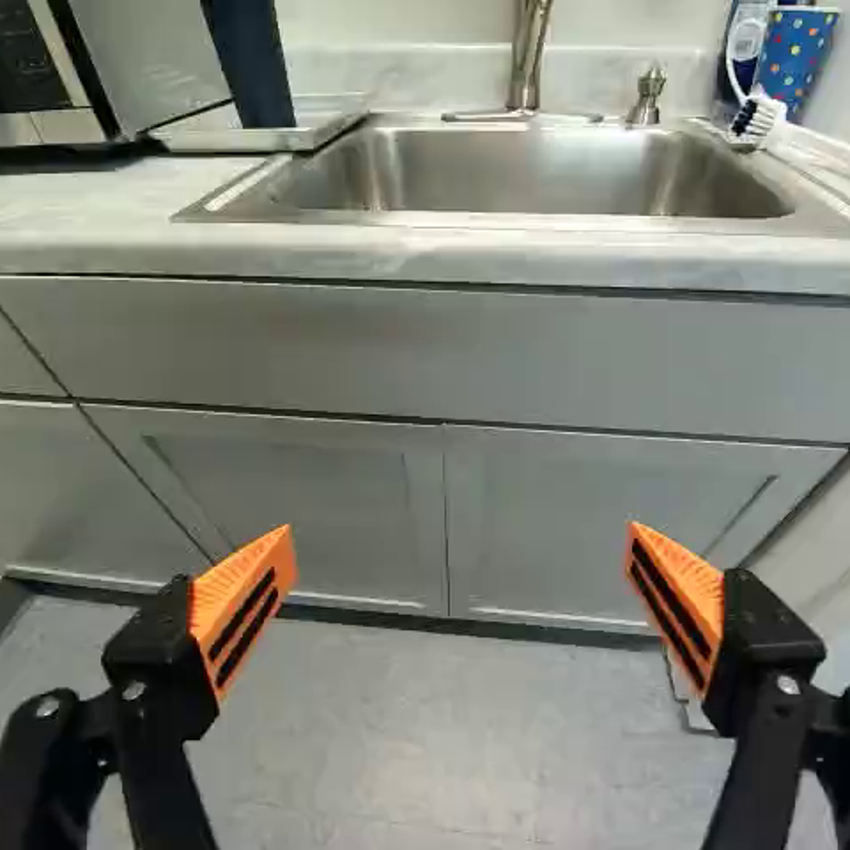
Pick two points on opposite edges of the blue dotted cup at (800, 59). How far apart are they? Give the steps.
True size ≈ 8.7 cm
Endpoints: (763, 47), (822, 67)
Size in pixels = √((822 − 763)² + (67 − 47)²) = 62 px
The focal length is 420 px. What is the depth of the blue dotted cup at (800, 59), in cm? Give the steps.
Distance from the camera = focal length × true size / size in pixels = 420 × 8.7 / 62 = 58.9 cm
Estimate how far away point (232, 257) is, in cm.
36.4
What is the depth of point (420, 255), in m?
0.349
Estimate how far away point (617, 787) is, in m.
0.782
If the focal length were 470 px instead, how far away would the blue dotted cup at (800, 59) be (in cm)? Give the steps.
Distance from the camera = focal length × true size / size in pixels = 470 × 8.7 / 62 = 66.0 cm
